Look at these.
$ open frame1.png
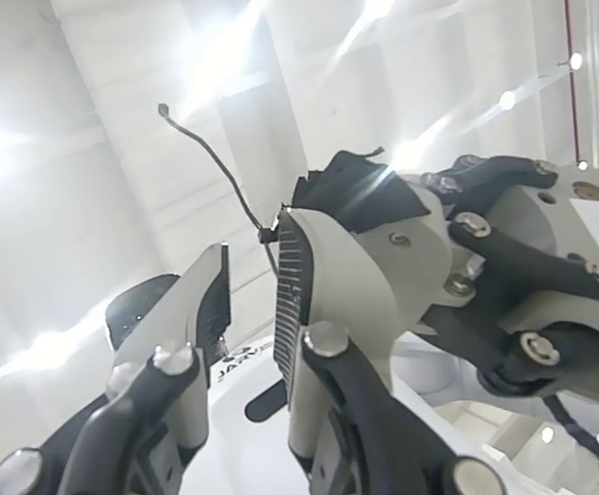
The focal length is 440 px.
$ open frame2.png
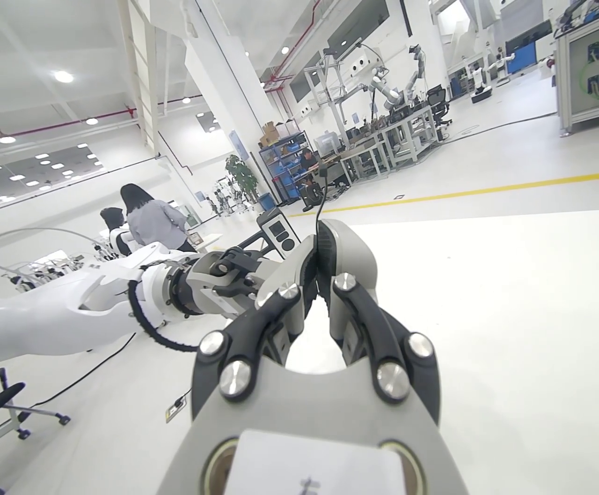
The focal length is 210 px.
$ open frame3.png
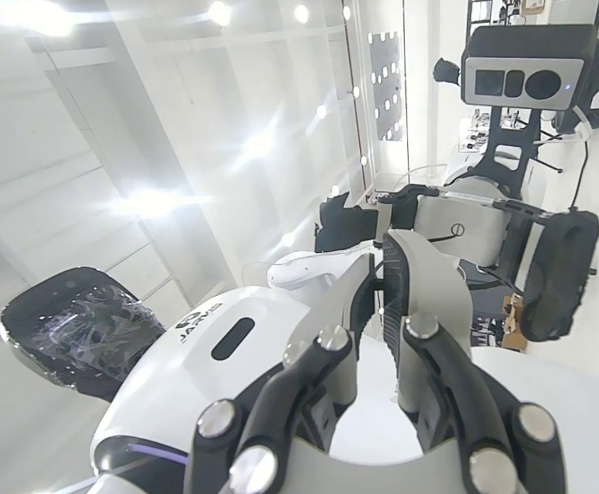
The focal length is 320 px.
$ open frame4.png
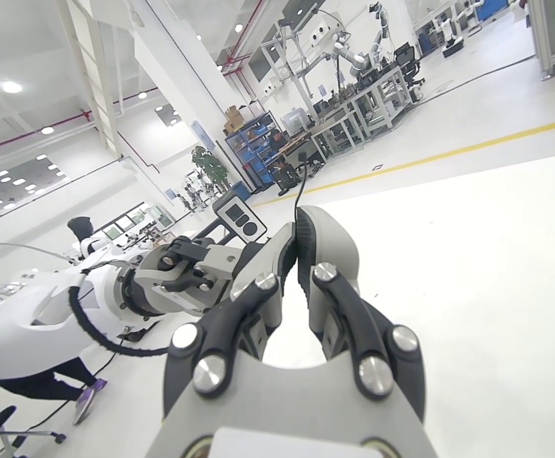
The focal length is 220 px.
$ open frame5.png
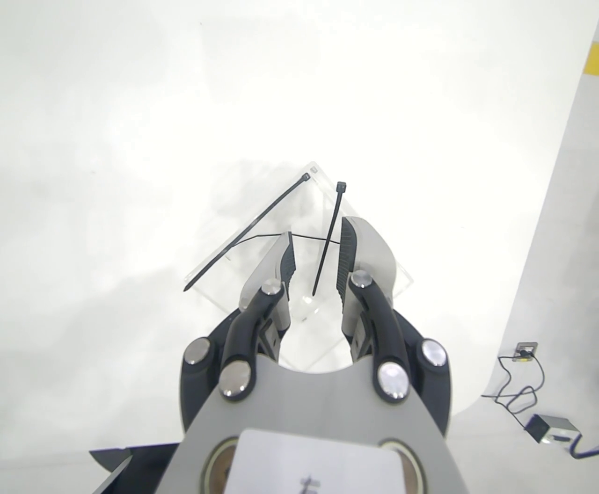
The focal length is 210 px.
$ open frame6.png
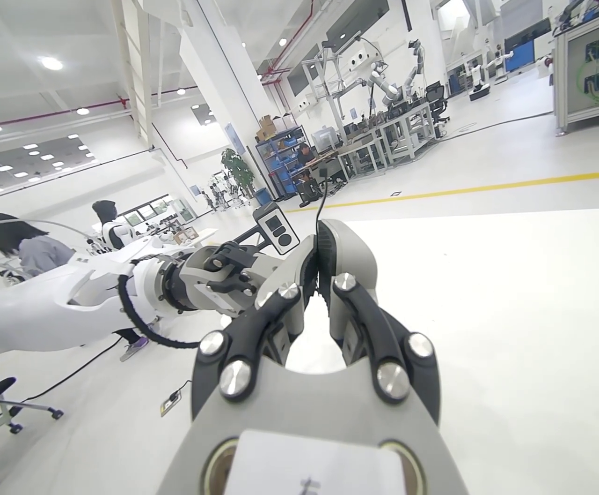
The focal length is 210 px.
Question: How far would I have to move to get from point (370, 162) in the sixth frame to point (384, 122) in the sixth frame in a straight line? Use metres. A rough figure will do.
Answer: Best guess: 0.7 metres.

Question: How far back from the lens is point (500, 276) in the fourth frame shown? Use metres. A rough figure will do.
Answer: 0.3 metres from the camera.

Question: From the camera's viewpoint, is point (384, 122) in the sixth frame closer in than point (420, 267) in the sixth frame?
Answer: no

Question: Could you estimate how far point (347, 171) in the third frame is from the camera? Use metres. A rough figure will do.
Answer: Roughly 6.9 metres from the viewpoint.

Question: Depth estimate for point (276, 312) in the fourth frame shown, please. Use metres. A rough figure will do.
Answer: Its depth is about 0.1 metres.

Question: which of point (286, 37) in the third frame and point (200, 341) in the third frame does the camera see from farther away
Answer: Point (286, 37) in the third frame lies farther out.

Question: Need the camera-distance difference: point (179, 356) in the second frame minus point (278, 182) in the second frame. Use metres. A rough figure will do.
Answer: -3.3 metres, approximately.

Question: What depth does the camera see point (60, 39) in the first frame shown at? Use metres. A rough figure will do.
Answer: Approximately 2.2 metres.

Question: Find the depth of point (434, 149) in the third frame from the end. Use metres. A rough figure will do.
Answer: Its depth is about 2.1 metres.

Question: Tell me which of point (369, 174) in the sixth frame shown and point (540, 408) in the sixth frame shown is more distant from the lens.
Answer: My answer is point (369, 174) in the sixth frame shown.

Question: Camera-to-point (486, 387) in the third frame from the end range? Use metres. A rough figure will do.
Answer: Close to 0.2 metres.

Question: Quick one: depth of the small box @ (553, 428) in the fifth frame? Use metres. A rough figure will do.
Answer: Around 1.3 metres.

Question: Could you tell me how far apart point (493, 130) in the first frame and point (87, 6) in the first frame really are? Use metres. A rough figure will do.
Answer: Roughly 4.0 metres in a straight line.

